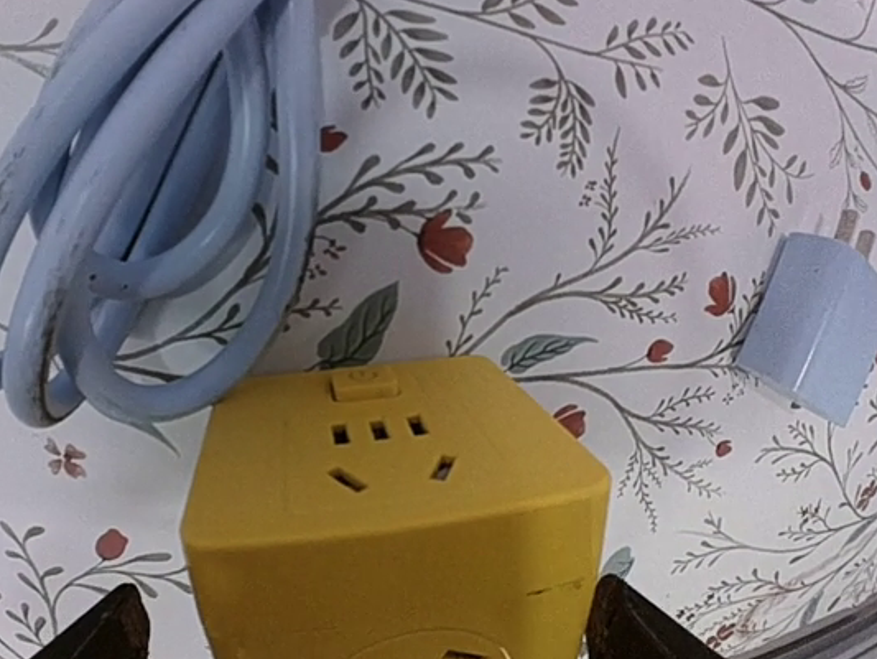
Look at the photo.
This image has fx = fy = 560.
If this photo were rotated 90 degrees clockwise, would the blue plug at [815, 323] end up nearer the top or bottom?
Answer: Bottom.
Suppose the blue plug at [815, 323] and the yellow cube socket at [392, 513] were shifted, keeping their distances from the camera, so it looked straight through both. Which would be in front, the yellow cube socket at [392, 513] or the blue plug at [815, 323]?
Answer: The yellow cube socket.
Suppose the picture is rotated 360 degrees. Which side of the gripper would the blue plug at [815, 323] then be on, left or right?
Answer: Right.
If the photo were read like a map with north at the top, which of the yellow cube socket at [392, 513] or the blue plug at [815, 323] would be further south?
Answer: The yellow cube socket.
In image coordinates where y increases downward, which object has the bigger y value: the blue plug at [815, 323] or the yellow cube socket at [392, 513]?
Answer: The yellow cube socket.
If a sonar at the camera pinged, whose echo would come back last, the blue plug at [815, 323] or the yellow cube socket at [392, 513]?
Answer: The blue plug.
